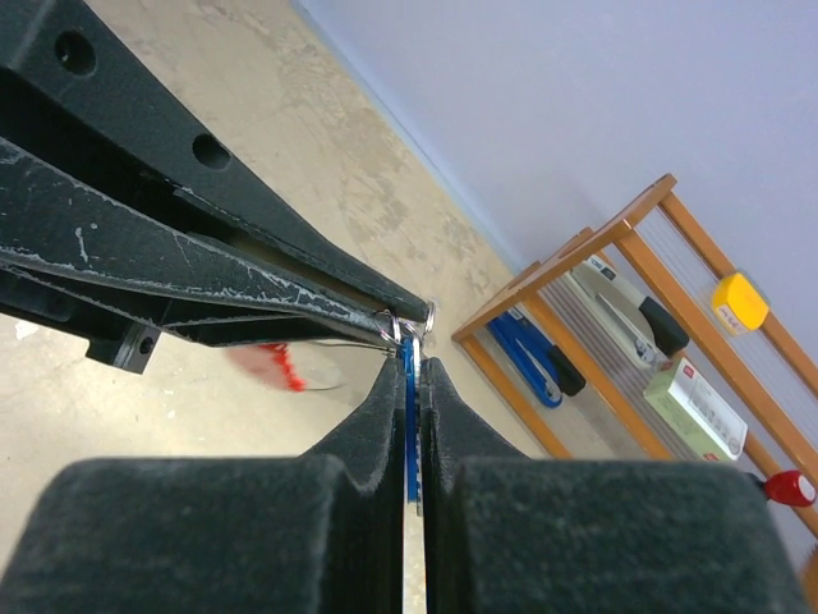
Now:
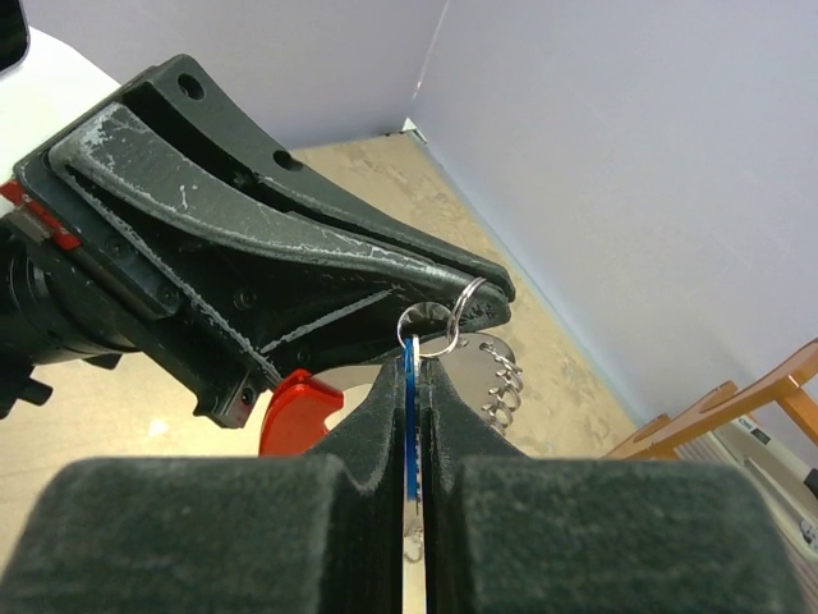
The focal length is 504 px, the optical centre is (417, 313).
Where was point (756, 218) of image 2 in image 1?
[614, 66]
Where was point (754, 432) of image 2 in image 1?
[603, 271]
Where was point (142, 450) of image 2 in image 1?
[13, 354]
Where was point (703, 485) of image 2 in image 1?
on the gripper
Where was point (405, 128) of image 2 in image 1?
out of view
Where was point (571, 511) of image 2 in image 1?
on the gripper
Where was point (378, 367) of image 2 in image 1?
moved
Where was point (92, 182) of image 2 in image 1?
out of view
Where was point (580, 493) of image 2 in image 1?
on the gripper
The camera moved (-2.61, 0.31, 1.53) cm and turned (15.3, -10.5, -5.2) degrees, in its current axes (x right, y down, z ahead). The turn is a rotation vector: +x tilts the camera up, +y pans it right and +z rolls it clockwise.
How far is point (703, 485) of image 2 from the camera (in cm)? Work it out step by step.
In image 1: it moves with the camera, so can't triangulate
Estimated depth ≈ 3.3 cm
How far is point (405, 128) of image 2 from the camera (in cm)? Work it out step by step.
In image 1: out of view, so can't triangulate
Estimated depth ≈ 91.3 cm
